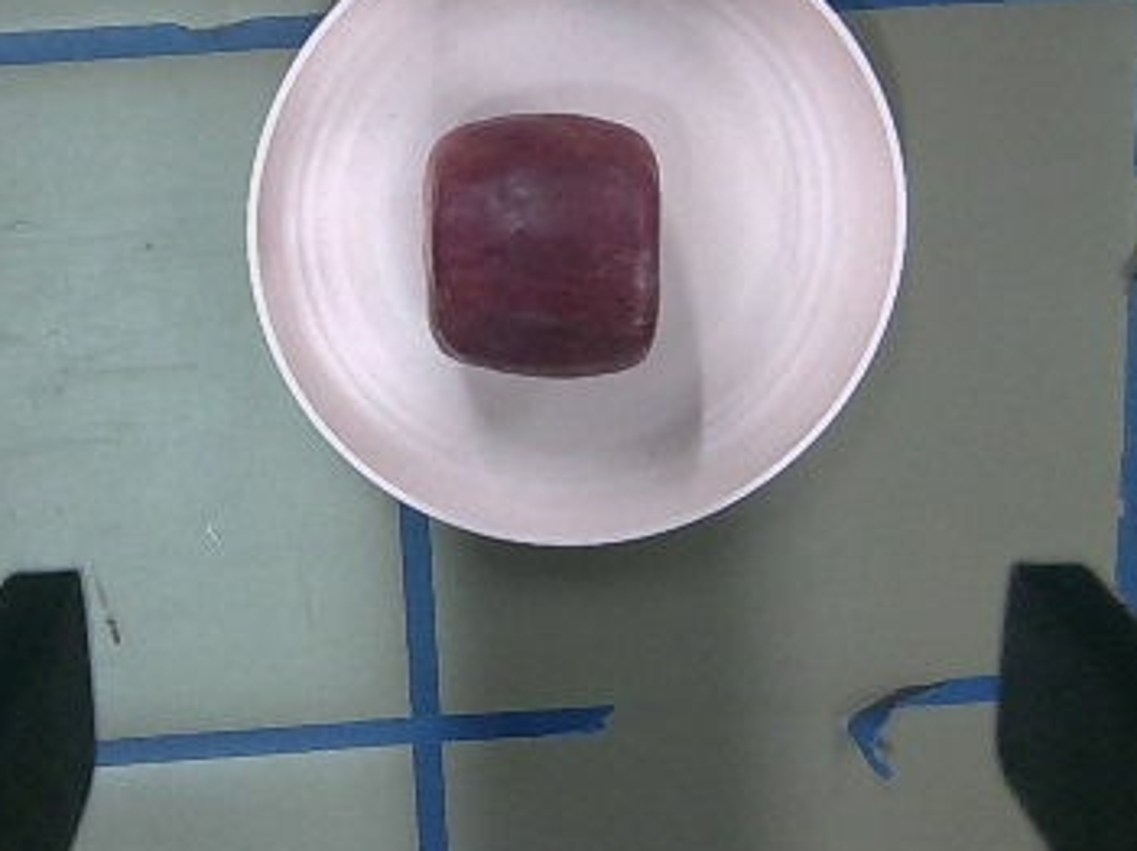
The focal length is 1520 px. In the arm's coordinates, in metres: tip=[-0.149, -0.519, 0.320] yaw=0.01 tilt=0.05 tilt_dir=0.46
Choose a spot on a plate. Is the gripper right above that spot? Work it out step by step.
Plate: pixel (345, 358)
Going straight down, the gripper lands at: (452, 214)
Gap right in the image ≈ -0.032 m
Gap up in the image ≈ -0.055 m
Image right, in the arm's axes = (cos(yaw), sin(yaw)) = (cos(0.01), sin(0.01)) = (1.000, 0.010)
Image up, in the arm's axes = (-sin(yaw), cos(yaw)) = (-0.010, 1.000)
Move = gap right · image right + gap up · image up = -0.032 · (1.000, 0.010) + (-0.055) · (-0.010, 1.000) = (-0.031, -0.055) m
Target = tip + move = (-0.149, -0.519) + (-0.031, -0.055) = (-0.180, -0.574) m
Length of the move = √((-0.031)² + (-0.055)²) = 0.063 m
Lined up (within 0.02 m)? 0.063 ≥ 0.02, so no
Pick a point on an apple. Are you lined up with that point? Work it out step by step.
Apple: pixel (544, 241)
Going straight down, the gripper lands at: (452, 214)
Gap right in the image ≈ 0.024 m
Gap up in the image ≈ -0.006 m
Image right, in the arm's axes = (cos(yaw), sin(yaw)) = (cos(0.01), sin(0.01)) = (1.000, 0.010)
Image up, in the arm's axes = (-sin(yaw), cos(yaw)) = (-0.010, 1.000)
Move = gap right · image right + gap up · image up = 0.024 · (1.000, 0.010) + (-0.006) · (-0.010, 1.000) = (0.024, -0.006) m
Target = tip + move = (-0.149, -0.519) + (0.024, -0.006) = (-0.125, -0.525) m
Length of the move = √(0.024² + (-0.006)²) = 0.025 m
Lined up (within 0.02 m)? 0.025 ≥ 0.02, so no
